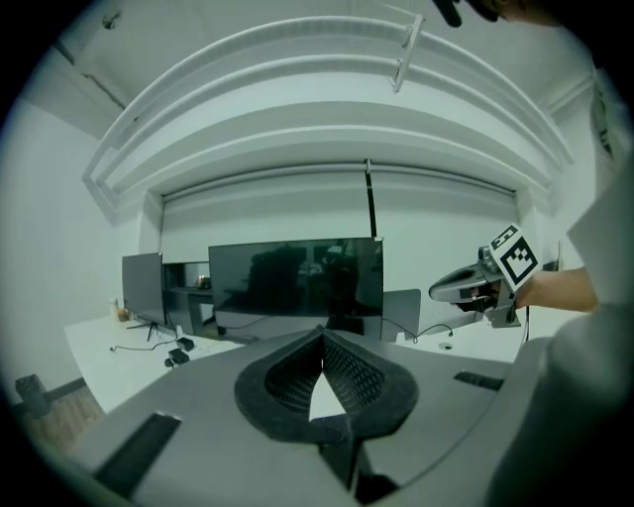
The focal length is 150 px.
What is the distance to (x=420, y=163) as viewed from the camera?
0.832 m

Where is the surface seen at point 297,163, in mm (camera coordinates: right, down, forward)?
(-143, -605, 905)

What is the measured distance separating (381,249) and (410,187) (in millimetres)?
743

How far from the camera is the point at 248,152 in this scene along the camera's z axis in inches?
29.26

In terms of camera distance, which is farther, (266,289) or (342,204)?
(342,204)

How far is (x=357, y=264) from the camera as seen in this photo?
1.506 ft

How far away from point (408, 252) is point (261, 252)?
0.853 m

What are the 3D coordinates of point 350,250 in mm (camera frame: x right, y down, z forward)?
(97, -13, 460)

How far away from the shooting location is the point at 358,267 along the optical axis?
45.9cm

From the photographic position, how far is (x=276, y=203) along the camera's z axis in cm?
93.0

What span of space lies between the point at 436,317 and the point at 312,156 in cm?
135.2

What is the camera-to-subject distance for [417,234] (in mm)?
866

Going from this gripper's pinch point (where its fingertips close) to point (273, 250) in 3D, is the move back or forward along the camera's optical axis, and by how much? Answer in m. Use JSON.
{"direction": "forward", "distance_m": 0.366}

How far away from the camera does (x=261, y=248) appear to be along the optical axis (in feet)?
1.570

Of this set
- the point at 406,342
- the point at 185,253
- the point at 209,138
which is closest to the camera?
the point at 406,342

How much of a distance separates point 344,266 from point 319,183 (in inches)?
26.83

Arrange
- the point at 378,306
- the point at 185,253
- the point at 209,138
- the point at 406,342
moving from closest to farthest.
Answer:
the point at 378,306 → the point at 406,342 → the point at 209,138 → the point at 185,253

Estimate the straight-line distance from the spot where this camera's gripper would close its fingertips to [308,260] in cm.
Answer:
36.2

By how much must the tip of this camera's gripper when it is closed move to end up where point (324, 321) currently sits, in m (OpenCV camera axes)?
(0.009, 0.166, 0.355)

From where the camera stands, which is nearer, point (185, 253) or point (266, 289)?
point (266, 289)

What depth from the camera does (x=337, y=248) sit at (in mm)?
463

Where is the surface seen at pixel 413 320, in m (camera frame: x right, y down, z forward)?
(0.426, 0.299, 0.579)

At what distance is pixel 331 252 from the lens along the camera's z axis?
1.521 ft

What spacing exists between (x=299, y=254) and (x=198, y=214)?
1061 millimetres

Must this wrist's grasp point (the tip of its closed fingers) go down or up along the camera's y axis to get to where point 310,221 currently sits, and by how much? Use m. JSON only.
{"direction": "up", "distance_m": 0.259}

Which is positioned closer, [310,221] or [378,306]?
[378,306]

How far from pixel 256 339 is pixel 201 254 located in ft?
2.805
